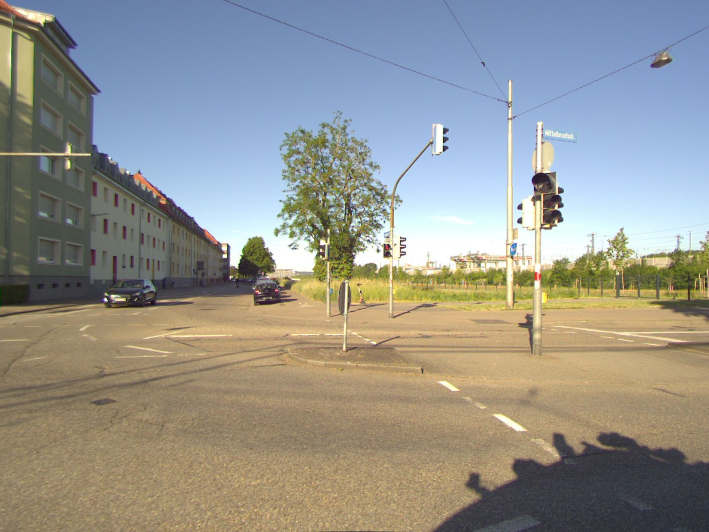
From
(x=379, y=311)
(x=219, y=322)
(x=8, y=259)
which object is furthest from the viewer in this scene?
(x=8, y=259)

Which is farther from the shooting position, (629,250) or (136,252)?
(136,252)

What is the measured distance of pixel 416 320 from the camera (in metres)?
15.3

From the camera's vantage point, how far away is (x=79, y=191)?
3493cm

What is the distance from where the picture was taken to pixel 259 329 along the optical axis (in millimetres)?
10760

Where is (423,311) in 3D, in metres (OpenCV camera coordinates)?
(3.01, 1.89, 18.81)

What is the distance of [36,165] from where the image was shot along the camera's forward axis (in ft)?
92.6

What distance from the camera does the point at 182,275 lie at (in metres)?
78.1

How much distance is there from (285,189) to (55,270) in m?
20.4

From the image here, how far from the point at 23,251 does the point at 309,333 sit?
26458 millimetres

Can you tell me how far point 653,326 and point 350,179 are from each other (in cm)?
2741

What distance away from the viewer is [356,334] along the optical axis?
1004cm

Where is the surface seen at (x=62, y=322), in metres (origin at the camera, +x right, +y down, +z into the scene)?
(-7.49, 1.39, 11.30)

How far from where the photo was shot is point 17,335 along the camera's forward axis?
8.48 meters

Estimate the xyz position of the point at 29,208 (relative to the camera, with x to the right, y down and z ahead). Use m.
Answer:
(-20.38, -3.50, 27.71)

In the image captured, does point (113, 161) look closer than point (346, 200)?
No

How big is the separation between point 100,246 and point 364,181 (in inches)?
981

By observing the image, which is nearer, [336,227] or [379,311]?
[379,311]

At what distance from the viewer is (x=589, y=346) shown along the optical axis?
8.73m

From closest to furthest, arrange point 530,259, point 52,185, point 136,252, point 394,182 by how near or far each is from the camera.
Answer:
point 530,259 < point 394,182 < point 52,185 < point 136,252

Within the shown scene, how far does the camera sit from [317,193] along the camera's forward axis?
38974 millimetres

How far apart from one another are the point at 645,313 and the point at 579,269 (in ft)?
192

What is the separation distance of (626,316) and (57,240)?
35.6 metres
